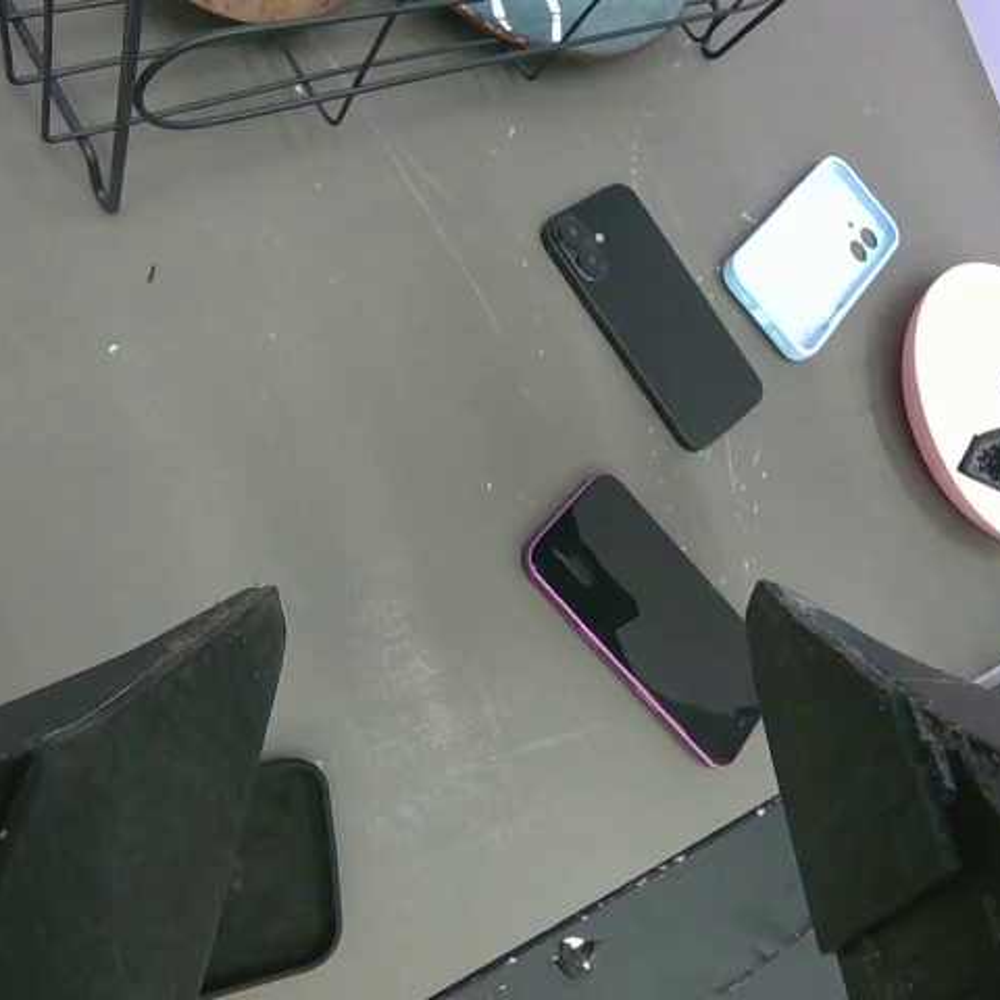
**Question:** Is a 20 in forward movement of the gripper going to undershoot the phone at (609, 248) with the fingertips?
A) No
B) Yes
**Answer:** A) No

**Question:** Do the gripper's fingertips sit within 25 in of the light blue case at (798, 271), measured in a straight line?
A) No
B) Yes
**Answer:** B) Yes

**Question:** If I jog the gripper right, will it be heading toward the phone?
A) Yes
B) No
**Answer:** A) Yes

